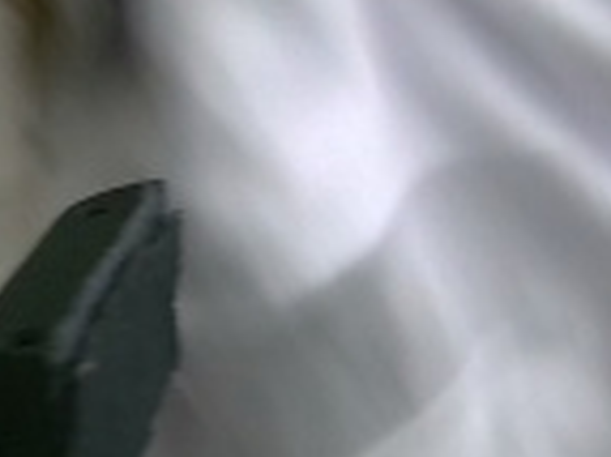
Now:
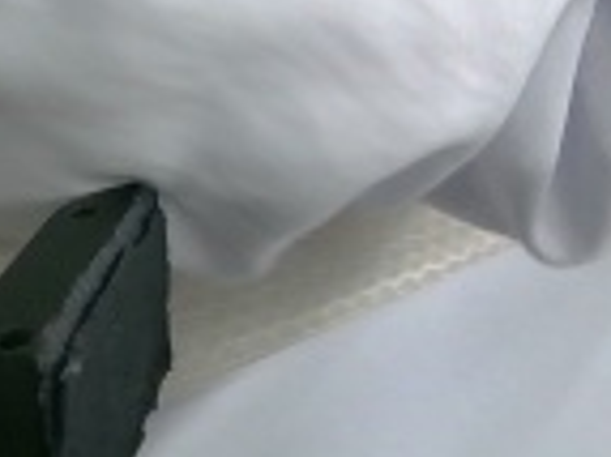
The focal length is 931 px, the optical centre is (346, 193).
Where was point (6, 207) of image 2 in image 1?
hidden
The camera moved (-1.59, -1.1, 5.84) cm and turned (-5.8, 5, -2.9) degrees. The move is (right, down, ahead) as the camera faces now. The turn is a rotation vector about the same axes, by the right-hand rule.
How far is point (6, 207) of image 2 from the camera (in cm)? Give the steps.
Match in image 1: hidden, so can't triangulate
Depth by eye: about 10.1 cm
